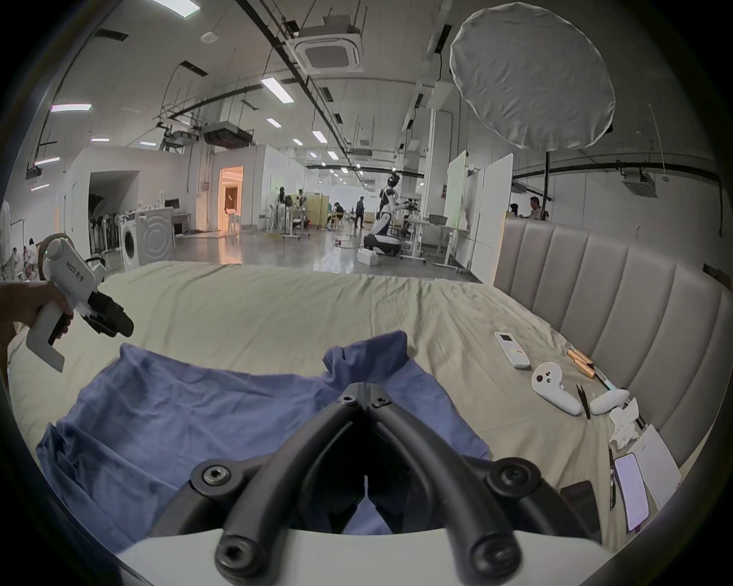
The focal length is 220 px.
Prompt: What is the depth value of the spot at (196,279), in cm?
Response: Its depth is about 67.4 centimetres.

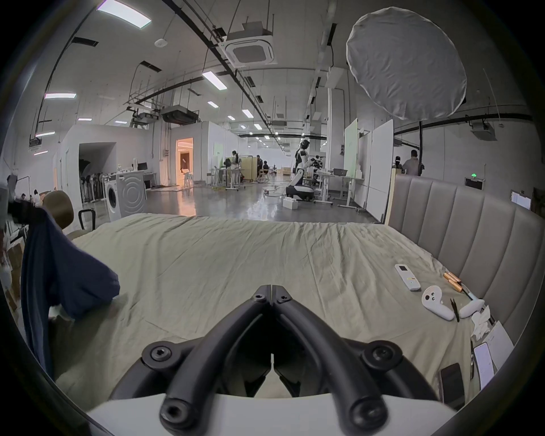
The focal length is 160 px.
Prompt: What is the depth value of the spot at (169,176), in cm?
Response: Its depth is about 644.0 centimetres.

